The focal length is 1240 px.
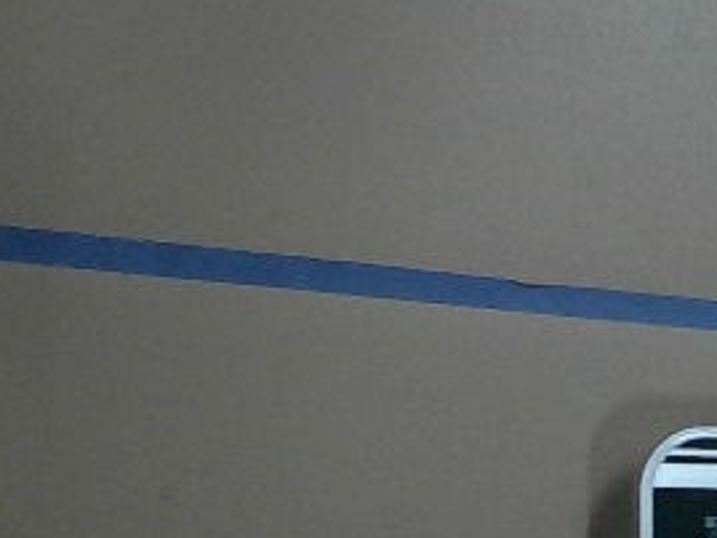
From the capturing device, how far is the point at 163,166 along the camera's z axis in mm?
374

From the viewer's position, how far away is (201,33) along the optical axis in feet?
1.25

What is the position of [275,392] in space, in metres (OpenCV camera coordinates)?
(-0.024, 0.036, 0.368)

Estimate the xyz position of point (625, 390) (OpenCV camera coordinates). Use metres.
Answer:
(0.084, 0.038, 0.383)

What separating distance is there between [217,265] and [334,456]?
0.07 m

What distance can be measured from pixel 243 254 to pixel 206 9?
0.244 feet

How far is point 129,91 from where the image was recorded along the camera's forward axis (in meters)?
0.38

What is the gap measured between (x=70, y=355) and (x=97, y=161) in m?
0.06

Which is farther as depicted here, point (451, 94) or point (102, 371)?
point (451, 94)

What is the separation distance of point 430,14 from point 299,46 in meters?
0.04

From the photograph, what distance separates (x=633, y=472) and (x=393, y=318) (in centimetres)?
9.0

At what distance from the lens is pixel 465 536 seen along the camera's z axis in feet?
1.21

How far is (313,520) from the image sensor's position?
36.4cm

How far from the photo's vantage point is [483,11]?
0.39 metres

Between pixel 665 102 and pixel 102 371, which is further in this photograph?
pixel 665 102

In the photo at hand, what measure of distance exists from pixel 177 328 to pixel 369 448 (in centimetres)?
6.6

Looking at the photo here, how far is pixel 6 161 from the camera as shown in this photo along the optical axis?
36.8 centimetres

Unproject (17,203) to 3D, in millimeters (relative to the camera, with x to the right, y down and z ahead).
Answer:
(-95, -18, 367)

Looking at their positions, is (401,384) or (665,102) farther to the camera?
(665,102)

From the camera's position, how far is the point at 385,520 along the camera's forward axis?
14.44 inches

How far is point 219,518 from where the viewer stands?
361 mm
